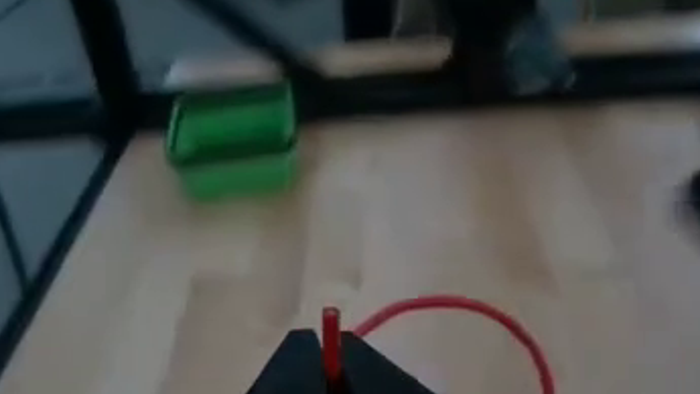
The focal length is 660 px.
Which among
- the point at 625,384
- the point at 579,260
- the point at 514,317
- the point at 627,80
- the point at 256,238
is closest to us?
the point at 625,384

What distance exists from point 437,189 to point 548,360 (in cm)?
19.6

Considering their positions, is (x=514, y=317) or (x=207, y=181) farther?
(x=207, y=181)

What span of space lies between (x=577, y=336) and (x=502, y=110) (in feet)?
0.989

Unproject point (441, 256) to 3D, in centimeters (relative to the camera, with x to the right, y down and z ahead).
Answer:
(6.6, 4.5, 50.0)

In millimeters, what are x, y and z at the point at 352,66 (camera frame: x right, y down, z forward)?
(-1, -146, 762)

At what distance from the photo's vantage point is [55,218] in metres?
0.576

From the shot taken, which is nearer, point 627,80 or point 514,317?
point 514,317

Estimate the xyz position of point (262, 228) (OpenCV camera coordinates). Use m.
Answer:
(-0.073, 0.026, 0.541)

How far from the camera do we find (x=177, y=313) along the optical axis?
0.463m

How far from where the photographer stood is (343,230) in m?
0.532

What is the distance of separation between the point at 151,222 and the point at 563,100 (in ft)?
1.348

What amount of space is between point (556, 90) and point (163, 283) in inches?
16.48

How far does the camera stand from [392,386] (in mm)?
82

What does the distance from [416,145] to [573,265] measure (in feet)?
0.663

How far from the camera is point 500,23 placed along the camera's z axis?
0.635m

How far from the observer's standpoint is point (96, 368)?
0.422 meters

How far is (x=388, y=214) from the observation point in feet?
1.794

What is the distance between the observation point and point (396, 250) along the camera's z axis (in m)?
0.509

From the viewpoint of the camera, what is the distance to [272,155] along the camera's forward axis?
565 millimetres

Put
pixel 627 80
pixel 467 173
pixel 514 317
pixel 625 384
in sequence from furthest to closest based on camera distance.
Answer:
pixel 627 80
pixel 467 173
pixel 514 317
pixel 625 384

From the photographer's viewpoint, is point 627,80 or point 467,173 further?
point 627,80

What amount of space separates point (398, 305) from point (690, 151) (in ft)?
1.006
